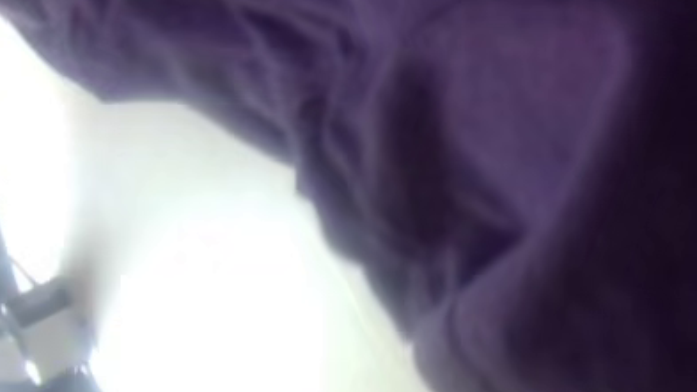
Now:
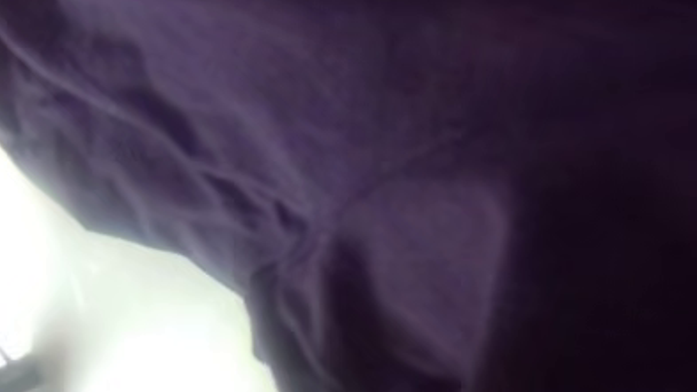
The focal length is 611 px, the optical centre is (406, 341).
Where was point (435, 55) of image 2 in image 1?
out of view
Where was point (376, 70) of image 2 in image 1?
out of view
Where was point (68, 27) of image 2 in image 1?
out of view
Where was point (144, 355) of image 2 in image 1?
[175, 258]
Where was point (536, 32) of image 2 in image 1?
out of view
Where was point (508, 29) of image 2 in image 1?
out of view
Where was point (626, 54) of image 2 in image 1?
out of view
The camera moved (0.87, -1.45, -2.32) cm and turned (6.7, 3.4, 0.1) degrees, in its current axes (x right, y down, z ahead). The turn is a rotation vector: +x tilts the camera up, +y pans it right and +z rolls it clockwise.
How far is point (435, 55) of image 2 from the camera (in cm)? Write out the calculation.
In image 1: out of view, so can't triangulate
Estimated depth: about 9.4 cm
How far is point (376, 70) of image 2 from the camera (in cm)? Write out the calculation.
In image 1: out of view, so can't triangulate
Estimated depth: about 10.1 cm
